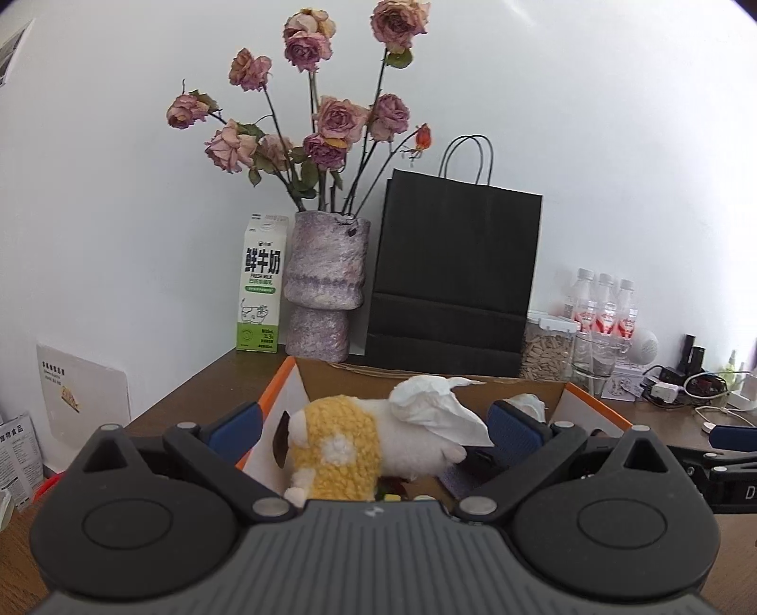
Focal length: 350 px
To reach where the white tissue @ (421, 400) sits, must the orange-rimmed cardboard box @ (327, 381) move closer to the camera or farther from the camera?
a: closer
b: farther
Answer: a
The milk carton @ (261, 285) won't move. To reach it, does the white tissue @ (421, 400) go up or down in the image?
a: up
b: down
Answer: a
If you use the white tissue @ (421, 400) as a reference, is the milk carton @ (261, 285) on the left or the right in the photo?
a: left
b: right
Answer: a
